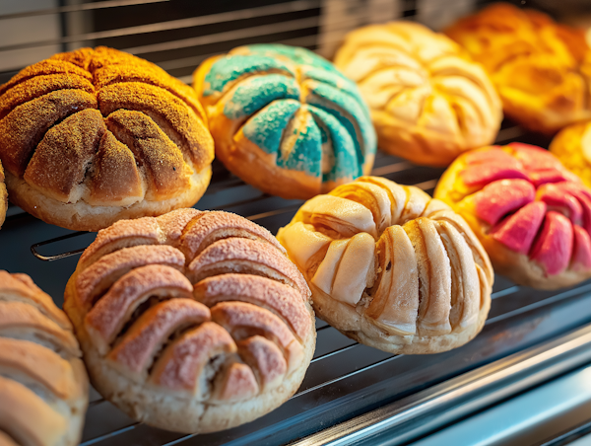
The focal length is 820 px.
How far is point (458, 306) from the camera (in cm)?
41.1
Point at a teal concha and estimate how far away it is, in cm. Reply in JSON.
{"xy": [287, 119], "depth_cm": 45.2}
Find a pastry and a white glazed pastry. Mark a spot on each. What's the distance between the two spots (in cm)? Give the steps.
Pastry: at (192, 320), depth ~ 34.8 cm
White glazed pastry: at (391, 267), depth ~ 40.0 cm
Gap across the image ~ 9.3 cm
Depth gap = 40.0 - 34.8 = 5.2 cm
Distance = sqrt(gap across the image**2 + depth gap**2) = sqrt(9.3**2 + 5.2**2) = 10.7 cm
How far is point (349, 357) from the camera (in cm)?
43.4
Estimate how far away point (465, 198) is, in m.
0.475
